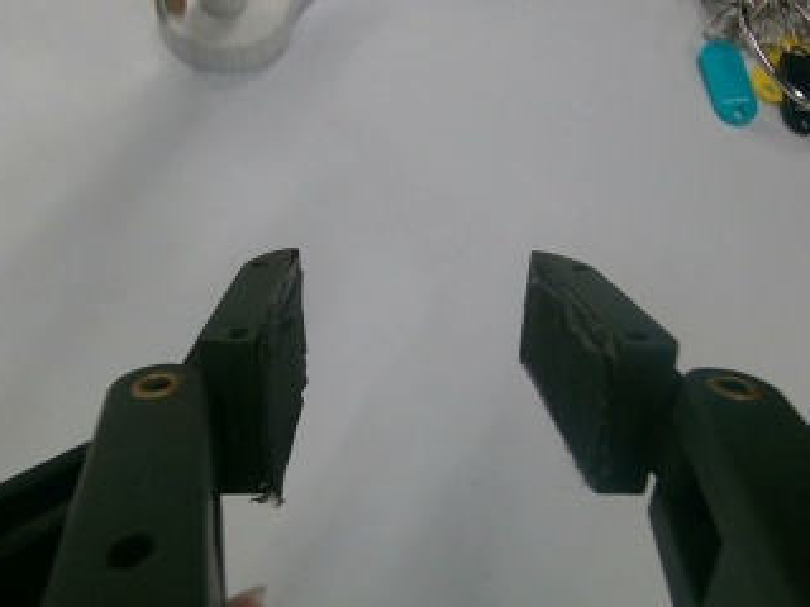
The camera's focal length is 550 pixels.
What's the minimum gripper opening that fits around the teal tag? 2 centimeters
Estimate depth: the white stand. 23 centimeters
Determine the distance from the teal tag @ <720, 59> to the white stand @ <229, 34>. 24 centimeters
